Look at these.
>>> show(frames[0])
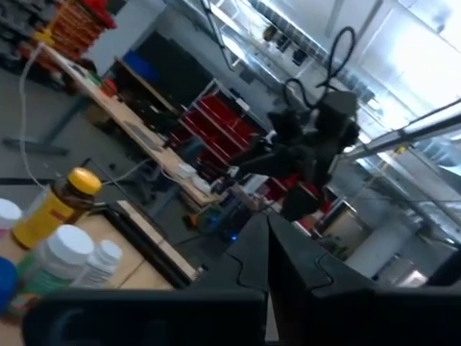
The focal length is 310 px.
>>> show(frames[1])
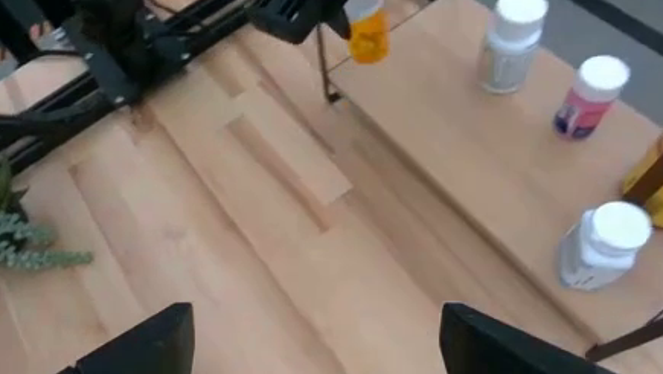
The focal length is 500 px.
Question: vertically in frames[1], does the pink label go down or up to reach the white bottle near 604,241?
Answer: down

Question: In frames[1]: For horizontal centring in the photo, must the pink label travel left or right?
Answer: left

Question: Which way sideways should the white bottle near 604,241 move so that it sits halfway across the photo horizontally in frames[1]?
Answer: left

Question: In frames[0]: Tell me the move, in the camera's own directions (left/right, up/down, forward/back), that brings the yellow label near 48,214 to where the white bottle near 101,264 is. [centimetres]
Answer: 7.7 centimeters right; 7.5 centimeters down; 0.5 centimeters forward

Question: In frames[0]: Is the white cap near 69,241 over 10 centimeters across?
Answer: no

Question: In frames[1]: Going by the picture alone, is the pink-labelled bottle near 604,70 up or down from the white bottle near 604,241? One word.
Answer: up

